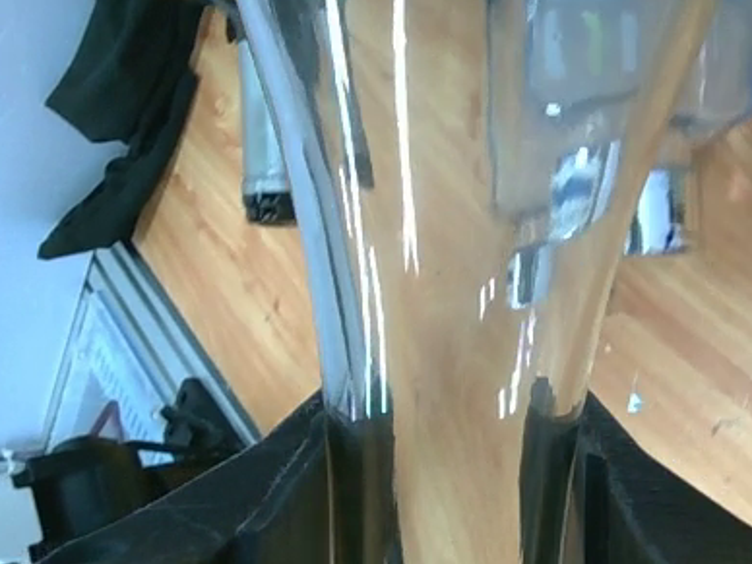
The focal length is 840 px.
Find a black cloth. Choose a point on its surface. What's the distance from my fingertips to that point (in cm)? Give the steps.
Where the fingertips would meet: at (460, 397), depth ~ 14.9 cm
Black cloth: at (123, 97), depth ~ 64.4 cm
Forward = object depth - fingertip depth = 64.4 - 14.9 = 49.5 cm
Right of the fingertips ~ -28.2 cm
Down from the fingertips ~ -16.7 cm
Total distance = sqrt(forward**2 + right**2 + down**2) = sqrt(49.5**2 + (-28.2)**2 + (-16.7)**2) = 59.4 cm
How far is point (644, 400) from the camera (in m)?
0.39
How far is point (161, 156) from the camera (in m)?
0.68
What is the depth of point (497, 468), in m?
0.10
